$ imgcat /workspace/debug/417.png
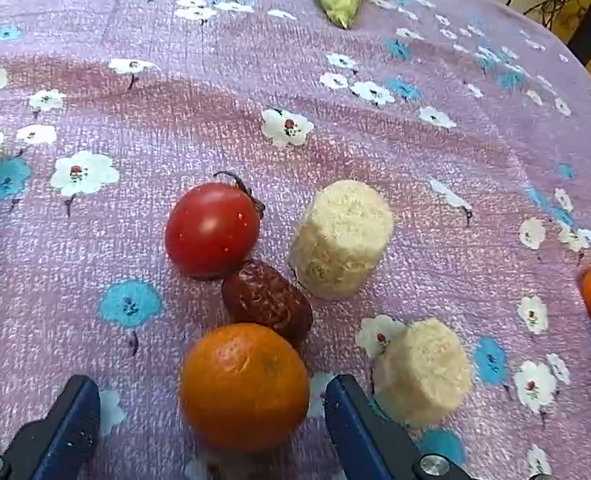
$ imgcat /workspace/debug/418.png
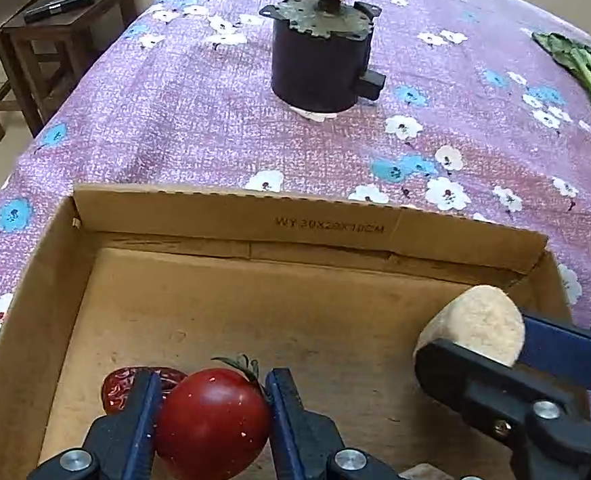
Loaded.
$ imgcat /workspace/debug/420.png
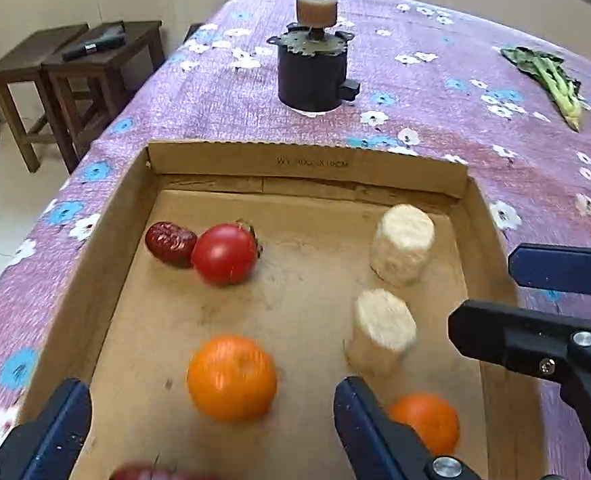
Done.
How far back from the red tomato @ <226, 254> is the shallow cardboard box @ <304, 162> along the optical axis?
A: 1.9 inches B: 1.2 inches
A

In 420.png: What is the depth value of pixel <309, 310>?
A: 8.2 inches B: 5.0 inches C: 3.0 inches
A

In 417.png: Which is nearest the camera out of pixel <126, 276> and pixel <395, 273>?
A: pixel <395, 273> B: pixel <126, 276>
B

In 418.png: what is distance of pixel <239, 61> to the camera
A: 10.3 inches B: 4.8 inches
A

